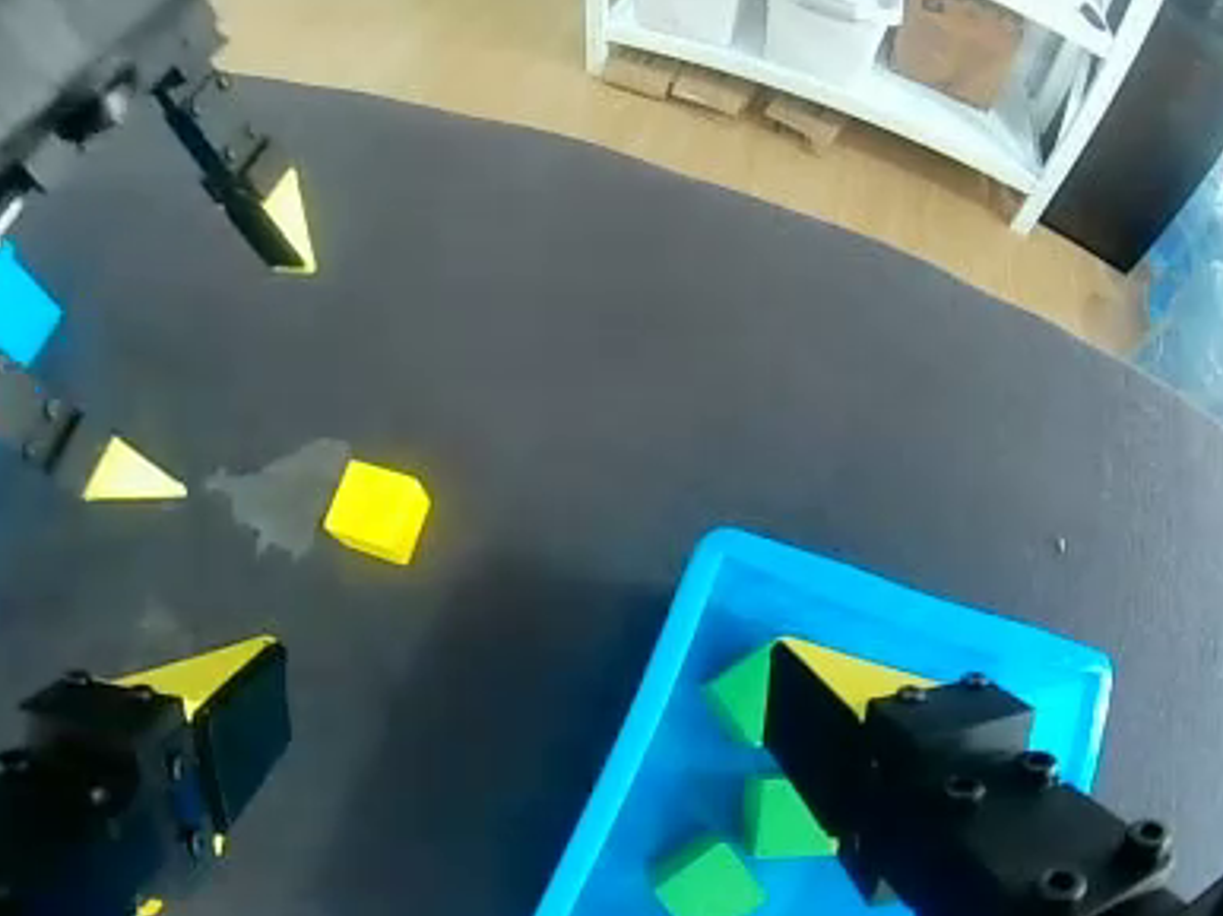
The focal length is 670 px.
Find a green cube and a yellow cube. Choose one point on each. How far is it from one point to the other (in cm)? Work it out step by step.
Green cube: at (708, 889), depth ≈ 17.8 cm
Yellow cube: at (378, 508), depth ≈ 25.2 cm
Gap across the image ≈ 17.0 cm
Depth gap = 25.2 − 17.8 = 7.4 cm
Total distance = √(gap across the image² + depth gap²) = √(17.0² + 7.4²) = 18.5 cm
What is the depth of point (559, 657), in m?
0.252
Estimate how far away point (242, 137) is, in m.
0.187
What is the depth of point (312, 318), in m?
0.330
